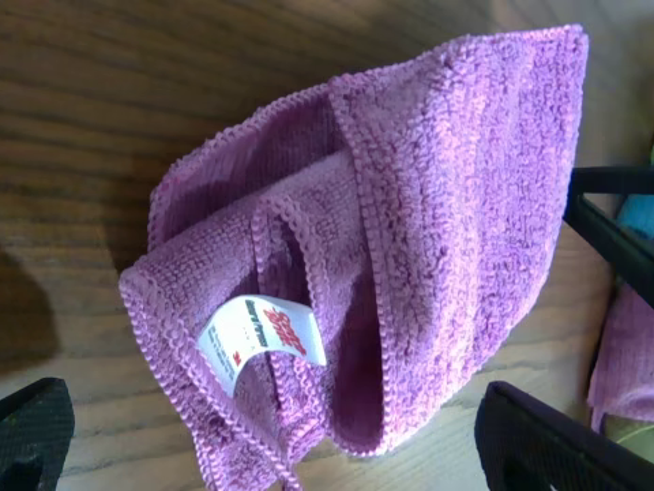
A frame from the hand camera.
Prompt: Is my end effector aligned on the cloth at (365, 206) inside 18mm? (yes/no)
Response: No.

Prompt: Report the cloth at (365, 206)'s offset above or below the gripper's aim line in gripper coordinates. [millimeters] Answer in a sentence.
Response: Move 35mm up.

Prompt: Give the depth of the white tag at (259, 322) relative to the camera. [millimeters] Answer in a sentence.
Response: I'd estimate 103mm.

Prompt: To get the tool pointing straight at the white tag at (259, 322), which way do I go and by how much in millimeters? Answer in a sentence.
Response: It needs 2mm left and 11mm up.

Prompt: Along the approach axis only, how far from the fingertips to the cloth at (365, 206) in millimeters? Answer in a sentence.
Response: The cloth at (365, 206) is 26mm ahead.

